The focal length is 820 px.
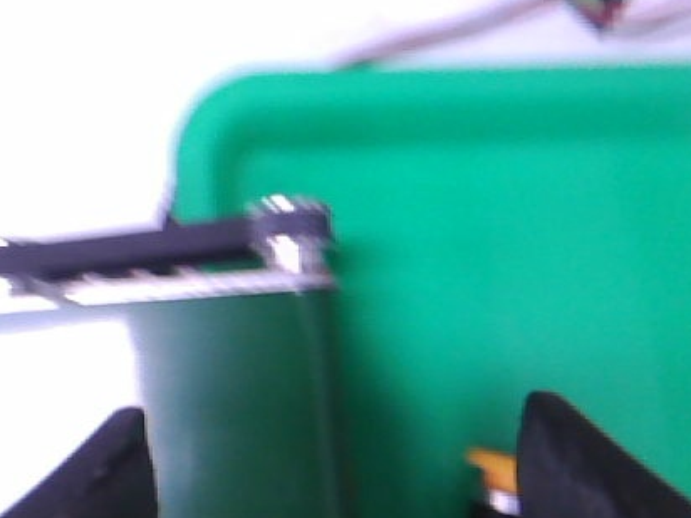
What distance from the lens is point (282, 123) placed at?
308 mm

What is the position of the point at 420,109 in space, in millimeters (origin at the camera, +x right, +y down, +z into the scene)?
(29, -57, 316)

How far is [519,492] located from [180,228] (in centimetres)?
17.4

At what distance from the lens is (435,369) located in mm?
320

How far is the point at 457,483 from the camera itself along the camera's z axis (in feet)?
1.022

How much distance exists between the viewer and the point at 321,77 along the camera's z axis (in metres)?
0.308

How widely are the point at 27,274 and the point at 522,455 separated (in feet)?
0.638

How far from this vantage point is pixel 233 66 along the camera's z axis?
333 millimetres

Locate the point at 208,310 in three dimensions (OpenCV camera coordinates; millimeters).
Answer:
(-41, 15, 245)

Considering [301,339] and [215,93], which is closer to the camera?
[301,339]

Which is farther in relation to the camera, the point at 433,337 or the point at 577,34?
the point at 577,34

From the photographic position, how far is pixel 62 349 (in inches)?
9.28

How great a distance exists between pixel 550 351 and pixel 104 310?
17.8cm

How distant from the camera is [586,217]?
1.130 ft

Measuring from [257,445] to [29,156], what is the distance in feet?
0.491

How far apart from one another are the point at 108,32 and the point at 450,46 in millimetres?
141

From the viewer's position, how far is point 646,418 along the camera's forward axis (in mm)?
330

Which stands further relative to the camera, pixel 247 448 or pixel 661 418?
pixel 661 418

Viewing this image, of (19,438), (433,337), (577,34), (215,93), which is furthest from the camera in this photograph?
(577,34)

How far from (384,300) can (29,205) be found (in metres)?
0.139

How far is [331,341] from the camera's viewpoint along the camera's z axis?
25.3cm

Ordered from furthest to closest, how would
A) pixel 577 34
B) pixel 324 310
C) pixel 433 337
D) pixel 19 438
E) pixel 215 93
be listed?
pixel 577 34 > pixel 433 337 > pixel 215 93 > pixel 324 310 > pixel 19 438

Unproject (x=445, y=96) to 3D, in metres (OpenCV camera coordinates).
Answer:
(0.038, -0.062, 0.314)
